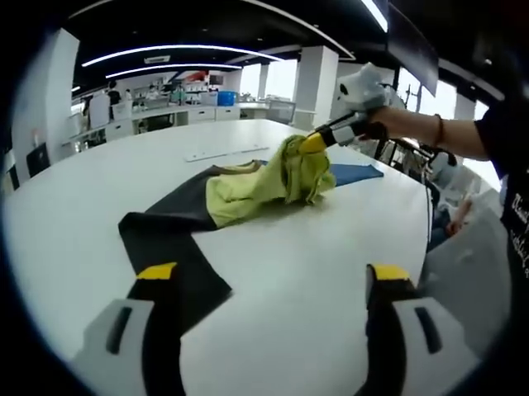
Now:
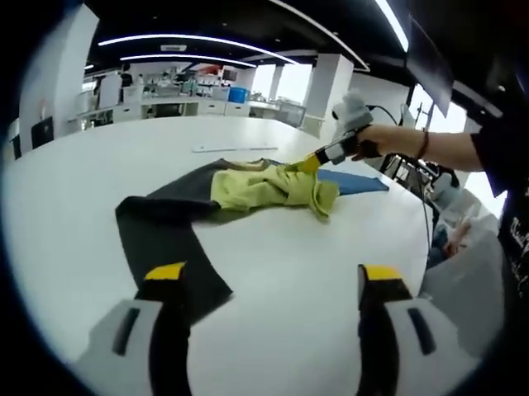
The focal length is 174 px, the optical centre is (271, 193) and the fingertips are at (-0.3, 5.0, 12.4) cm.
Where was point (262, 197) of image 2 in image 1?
[256, 198]
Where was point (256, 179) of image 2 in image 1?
[248, 181]
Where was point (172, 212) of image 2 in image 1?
[171, 223]
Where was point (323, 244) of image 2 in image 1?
[323, 239]
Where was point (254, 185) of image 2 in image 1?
[247, 187]
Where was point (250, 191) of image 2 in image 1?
[244, 194]
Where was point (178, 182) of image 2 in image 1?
[174, 194]
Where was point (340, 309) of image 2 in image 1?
[344, 304]
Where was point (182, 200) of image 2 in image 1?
[179, 210]
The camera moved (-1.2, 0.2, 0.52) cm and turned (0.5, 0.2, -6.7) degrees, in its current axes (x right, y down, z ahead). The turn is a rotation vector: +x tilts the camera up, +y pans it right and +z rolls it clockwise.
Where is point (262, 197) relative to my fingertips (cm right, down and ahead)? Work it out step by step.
In image 1: (256, 198)
Lens distortion: small
Without the rotation = (256, 198) rotated by (-0.5, -0.2, 6.7) degrees = (255, 198)
Parallax in x = 255 - 262 = -7 px, too small to triangulate
Depth by eye ≈ 29.3 cm
Right of the camera = (x - centre x) × depth / focal length = (262 - 271) × 29.3 / 174 = -1.5 cm
Down from the camera = (y - centre y) × depth / focal length = (197 - 193) × 29.3 / 174 = 0.7 cm
Offset = (right, down, depth) - fingertips = (-1.5, 0.7, 29.3) - (-0.3, 5.0, 12.4) = (-1.2, -4.3, 16.9) cm
Is that point where the fingertips would close? no
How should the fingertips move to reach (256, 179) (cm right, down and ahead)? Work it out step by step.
In image 1: (248, 181)
Lens distortion: small
Without the rotation = (248, 181) rotated by (-0.5, -0.2, 6.7) degrees = (249, 180)
Parallax in x = 249 - 256 = -7 px, too small to triangulate
Depth by eye ≈ 30.0 cm
Right of the camera = (x - centre x) × depth / focal length = (256 - 271) × 30.0 / 174 = -2.6 cm
Down from the camera = (y - centre y) × depth / focal length = (179 - 193) × 30.0 / 174 = -2.4 cm
Offset = (right, down, depth) - fingertips = (-2.6, -2.4, 30.0) - (-0.3, 5.0, 12.4) = (-2.3, -7.4, 17.6) cm
Is that point where the fingertips would close? no
